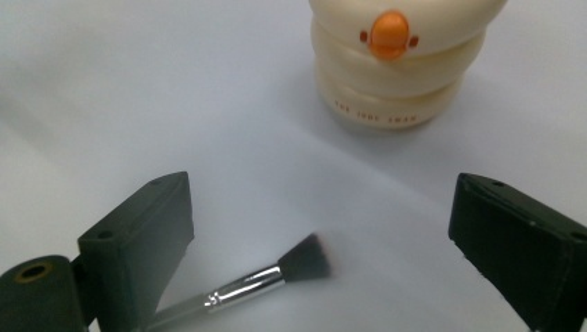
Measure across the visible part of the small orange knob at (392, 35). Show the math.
Physical size ≈ 1.6 cm
Edge pixels: (370, 35), (407, 35)
Apparent size = 407 − 370 = 37 px
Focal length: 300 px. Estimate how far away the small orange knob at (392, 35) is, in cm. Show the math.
Distance from the camera = focal length × physical size / apparent size = 300 × 1.6 / 37 = 13.0 cm
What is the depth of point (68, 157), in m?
0.239
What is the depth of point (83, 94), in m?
0.269
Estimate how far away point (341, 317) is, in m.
0.164
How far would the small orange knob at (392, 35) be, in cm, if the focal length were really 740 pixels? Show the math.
Distance from the camera = focal length × physical size / apparent size = 740 × 1.6 / 37 = 32.0 cm
